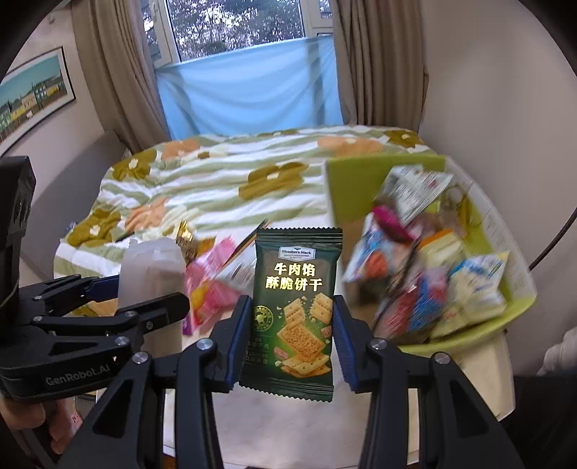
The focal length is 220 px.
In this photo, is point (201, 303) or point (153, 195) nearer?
point (201, 303)

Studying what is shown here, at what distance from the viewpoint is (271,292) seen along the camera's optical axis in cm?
11.1

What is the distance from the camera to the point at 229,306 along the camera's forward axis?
0.314 meters

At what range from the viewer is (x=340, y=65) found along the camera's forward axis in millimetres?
937

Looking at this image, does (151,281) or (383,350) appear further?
(151,281)

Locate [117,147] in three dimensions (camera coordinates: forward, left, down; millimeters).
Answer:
(1125, 1254, -714)

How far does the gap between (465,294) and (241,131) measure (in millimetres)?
1612

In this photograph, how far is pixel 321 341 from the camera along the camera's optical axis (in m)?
0.098

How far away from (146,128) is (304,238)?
162.6 centimetres

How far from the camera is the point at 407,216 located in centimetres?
28.6

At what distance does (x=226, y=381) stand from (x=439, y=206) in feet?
1.545

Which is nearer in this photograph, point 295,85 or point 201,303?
point 201,303

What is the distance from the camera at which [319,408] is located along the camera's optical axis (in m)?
0.219

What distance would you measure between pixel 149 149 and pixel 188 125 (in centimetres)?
44.1

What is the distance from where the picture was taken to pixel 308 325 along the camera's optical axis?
0.334ft

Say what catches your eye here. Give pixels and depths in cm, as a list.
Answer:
- worktop (274,407): 22.5 cm
- green cracker packet (296,307): 10.6 cm

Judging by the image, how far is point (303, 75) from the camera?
113.4 centimetres

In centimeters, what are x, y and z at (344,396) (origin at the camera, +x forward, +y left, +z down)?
(22.4, -7.0, 18.9)
